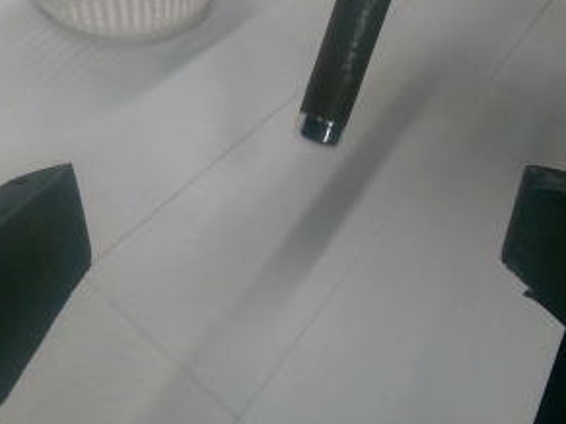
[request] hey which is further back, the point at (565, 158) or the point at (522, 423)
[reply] point at (565, 158)
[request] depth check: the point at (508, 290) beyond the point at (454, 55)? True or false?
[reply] false
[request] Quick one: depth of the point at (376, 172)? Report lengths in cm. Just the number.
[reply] 25.5
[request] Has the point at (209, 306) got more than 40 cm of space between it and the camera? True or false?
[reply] false
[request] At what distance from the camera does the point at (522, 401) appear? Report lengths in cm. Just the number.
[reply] 20.1
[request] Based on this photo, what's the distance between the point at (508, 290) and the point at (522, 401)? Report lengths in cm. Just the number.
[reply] 5.7
